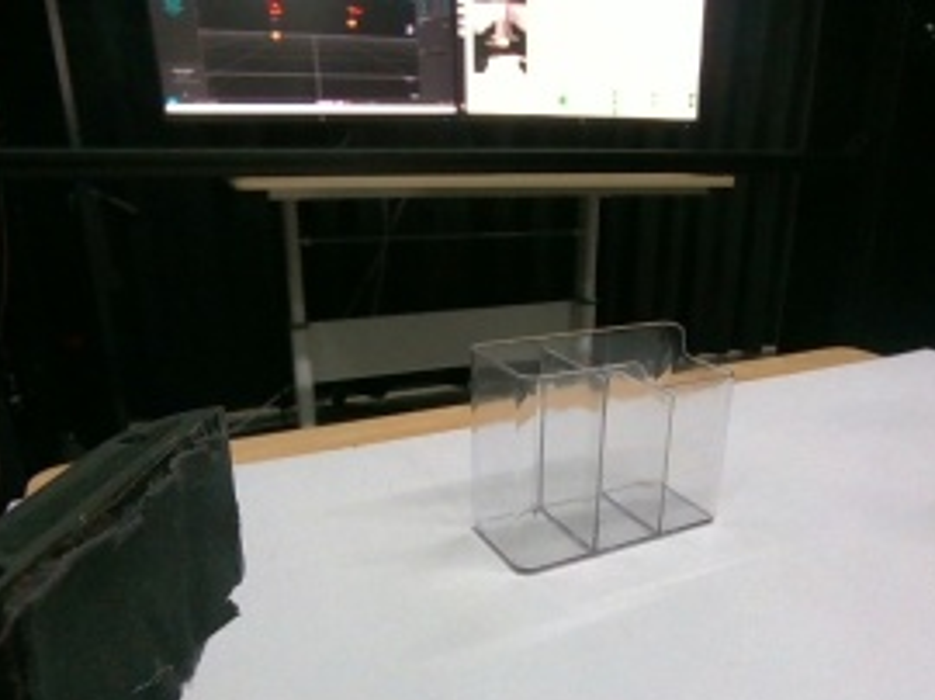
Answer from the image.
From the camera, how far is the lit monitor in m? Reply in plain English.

In camera coordinates, the lit monitor has a depth of 1.652 meters.

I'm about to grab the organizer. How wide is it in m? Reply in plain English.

The physical width of the organizer comes out to 0.136 meters.

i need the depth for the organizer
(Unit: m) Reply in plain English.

In this image, the depth of the organizer is roughly 0.365 meters.

